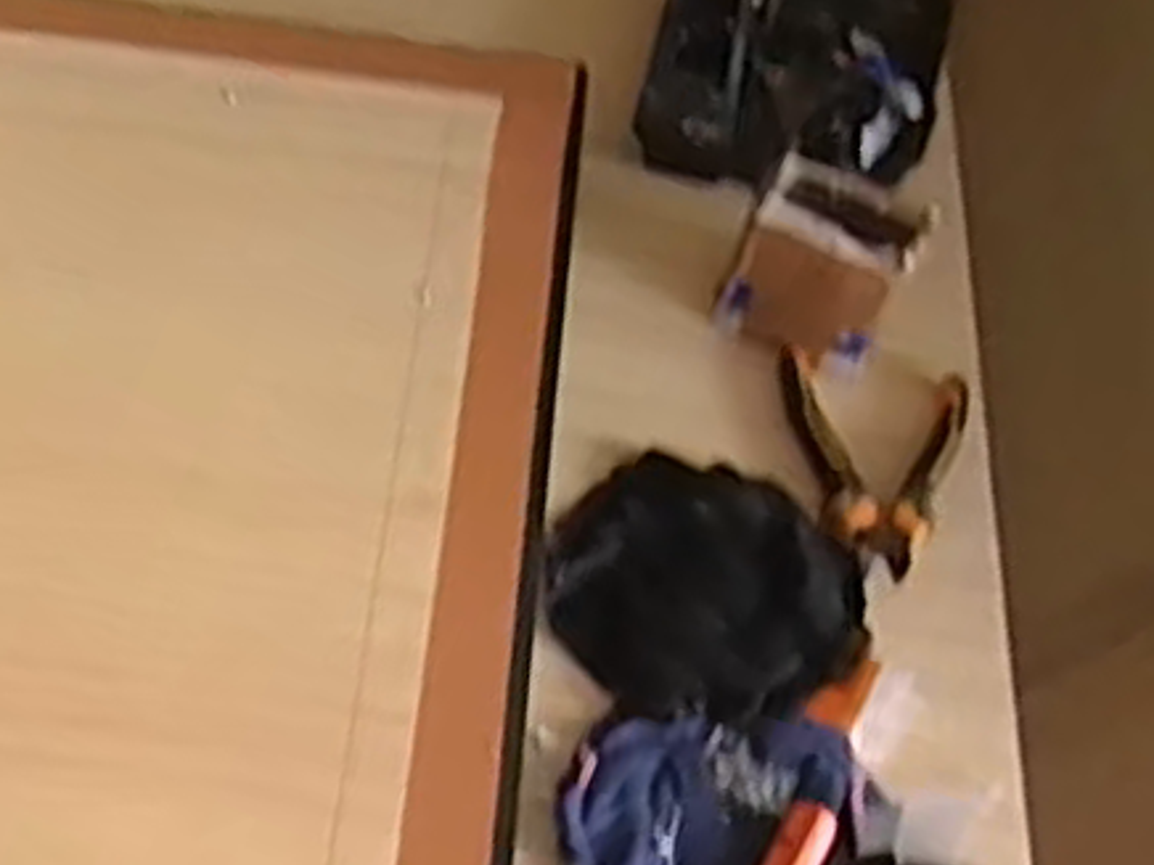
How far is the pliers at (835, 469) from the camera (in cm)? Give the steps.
Edges: (780, 350), (904, 579)
Actual span across the line of sight ≈ 13.6 cm
Span in the image = √((904 - 780)² + (579 - 350)²) = 260 px
Focal length ≈ 1610 px
Depth = focal length × actual span / span in the image = 1610 × 13.6 / 260 = 84.2 cm
